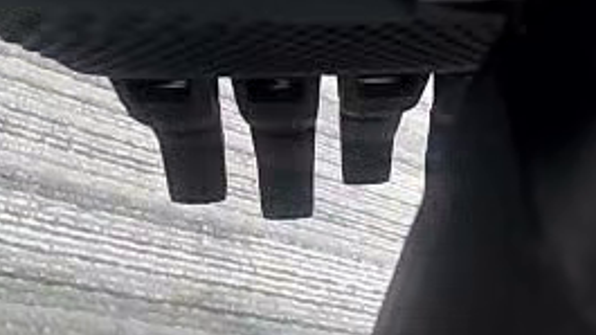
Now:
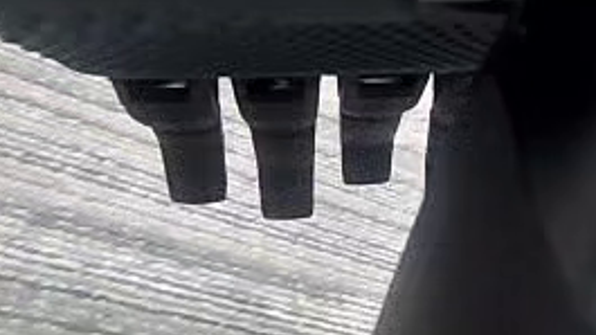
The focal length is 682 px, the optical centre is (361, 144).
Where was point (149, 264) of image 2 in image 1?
[43, 205]
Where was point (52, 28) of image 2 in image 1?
on the gripper
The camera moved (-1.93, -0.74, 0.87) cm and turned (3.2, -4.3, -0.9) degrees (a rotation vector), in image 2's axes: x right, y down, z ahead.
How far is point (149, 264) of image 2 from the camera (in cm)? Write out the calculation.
Match in image 1: (43, 205)
Lens distortion: small
With the camera's turn undone = (43, 205) rotated by (-3.2, 4.3, 0.9) degrees = (100, 237)
Parallax in x = 100 - 149 = -49 px
Pixels from centre = 100 - 361 = -261 px
Depth = (focal length × move right - pixels from centre × move ahead) / parallax = (682 × (-1.93) - (-261) × 0.87) / (-49) = (-1316.26 - (-227.07)) / (-49) = -1089.19 / (-49) = 22.2 cm
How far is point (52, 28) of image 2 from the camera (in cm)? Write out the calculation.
Match in image 1: it moves with the camera, so can't triangulate
Estimated depth ≈ 7.0 cm
